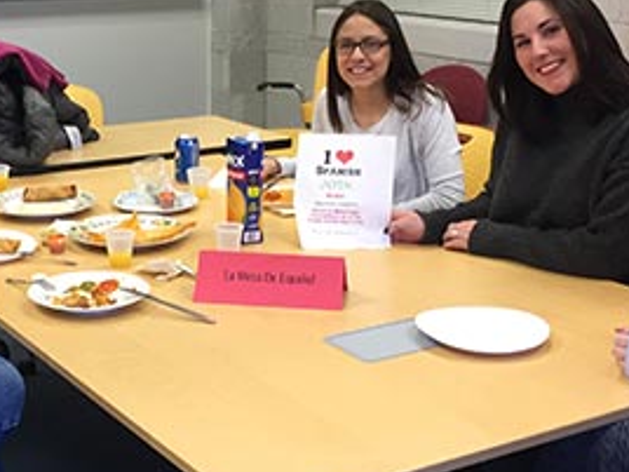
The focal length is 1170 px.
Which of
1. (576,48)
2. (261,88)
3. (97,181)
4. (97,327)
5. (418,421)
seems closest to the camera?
(418,421)

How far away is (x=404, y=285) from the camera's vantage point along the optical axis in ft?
7.32

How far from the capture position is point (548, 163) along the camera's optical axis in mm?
2432

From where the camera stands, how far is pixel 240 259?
7.03 ft

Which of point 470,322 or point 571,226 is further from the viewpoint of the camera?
point 571,226

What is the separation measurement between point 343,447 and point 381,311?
56 cm

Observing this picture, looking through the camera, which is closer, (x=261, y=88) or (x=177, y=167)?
(x=177, y=167)

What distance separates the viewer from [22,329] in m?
1.93

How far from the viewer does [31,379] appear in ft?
11.2

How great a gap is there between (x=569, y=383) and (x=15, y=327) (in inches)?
35.1

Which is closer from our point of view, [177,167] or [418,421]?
[418,421]

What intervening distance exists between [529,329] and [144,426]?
69 cm

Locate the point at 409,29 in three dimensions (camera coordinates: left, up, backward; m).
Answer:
(-0.40, 0.88, -4.98)

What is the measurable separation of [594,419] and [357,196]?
88cm

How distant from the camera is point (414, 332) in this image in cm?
197

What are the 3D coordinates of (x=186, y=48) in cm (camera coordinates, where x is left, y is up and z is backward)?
(62, 91, -563)

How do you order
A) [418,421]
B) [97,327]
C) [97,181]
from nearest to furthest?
[418,421]
[97,327]
[97,181]

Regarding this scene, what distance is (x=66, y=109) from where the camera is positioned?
3452 mm

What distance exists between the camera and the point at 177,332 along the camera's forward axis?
195 cm

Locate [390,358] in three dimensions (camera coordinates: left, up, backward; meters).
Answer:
(-0.12, -0.19, -1.85)

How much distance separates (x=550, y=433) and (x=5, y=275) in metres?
1.10

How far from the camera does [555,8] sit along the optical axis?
2.31 metres

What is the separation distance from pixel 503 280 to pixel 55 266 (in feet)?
2.86
